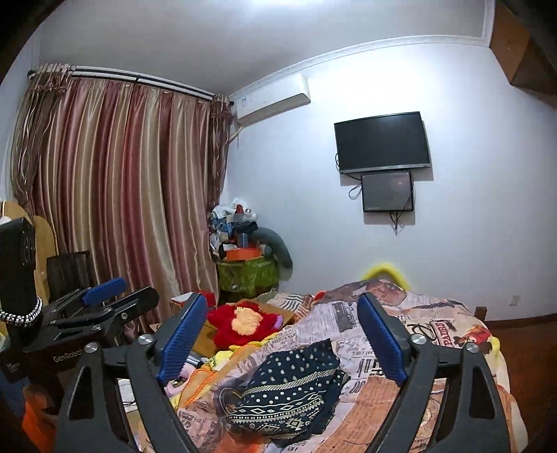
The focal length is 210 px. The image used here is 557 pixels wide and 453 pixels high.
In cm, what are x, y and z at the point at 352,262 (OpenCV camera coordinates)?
(58.9, 22.9, 168.5)

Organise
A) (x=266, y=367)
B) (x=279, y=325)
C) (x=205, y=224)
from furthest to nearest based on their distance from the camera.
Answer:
(x=205, y=224) > (x=279, y=325) > (x=266, y=367)

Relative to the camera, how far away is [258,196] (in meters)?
2.143

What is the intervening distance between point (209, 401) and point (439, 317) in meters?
0.737

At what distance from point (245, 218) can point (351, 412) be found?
1764 mm

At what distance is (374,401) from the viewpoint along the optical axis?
0.282 m

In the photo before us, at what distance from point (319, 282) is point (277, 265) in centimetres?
43.9

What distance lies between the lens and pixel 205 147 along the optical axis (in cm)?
203.9

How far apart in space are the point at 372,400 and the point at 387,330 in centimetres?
35.4

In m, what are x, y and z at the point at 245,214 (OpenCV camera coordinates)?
(-0.326, -0.184, 1.915)

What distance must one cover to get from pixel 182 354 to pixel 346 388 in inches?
16.35

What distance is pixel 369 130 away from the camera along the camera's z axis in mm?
1424

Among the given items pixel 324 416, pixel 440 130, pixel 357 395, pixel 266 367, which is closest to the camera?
pixel 324 416

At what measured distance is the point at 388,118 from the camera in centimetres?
131.8

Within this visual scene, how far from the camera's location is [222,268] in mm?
1841

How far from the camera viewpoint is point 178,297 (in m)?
1.193

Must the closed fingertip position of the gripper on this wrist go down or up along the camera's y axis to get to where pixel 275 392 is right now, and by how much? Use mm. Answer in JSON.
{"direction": "down", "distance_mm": 260}

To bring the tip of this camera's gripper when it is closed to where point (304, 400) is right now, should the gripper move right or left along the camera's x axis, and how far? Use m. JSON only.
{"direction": "right", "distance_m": 0.041}

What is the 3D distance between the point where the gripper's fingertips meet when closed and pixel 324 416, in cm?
30.1

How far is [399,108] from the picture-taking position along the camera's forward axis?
1304 millimetres

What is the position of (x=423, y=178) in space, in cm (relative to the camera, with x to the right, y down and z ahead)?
(106.2, -42.0, 130.0)

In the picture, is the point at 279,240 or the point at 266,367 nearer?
the point at 266,367

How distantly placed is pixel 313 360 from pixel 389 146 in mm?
1529

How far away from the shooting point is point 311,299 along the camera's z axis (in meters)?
1.189

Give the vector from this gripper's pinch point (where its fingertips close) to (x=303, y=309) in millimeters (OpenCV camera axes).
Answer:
(123, 379, 1009)

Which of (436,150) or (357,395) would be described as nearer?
(357,395)

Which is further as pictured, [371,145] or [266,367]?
[371,145]
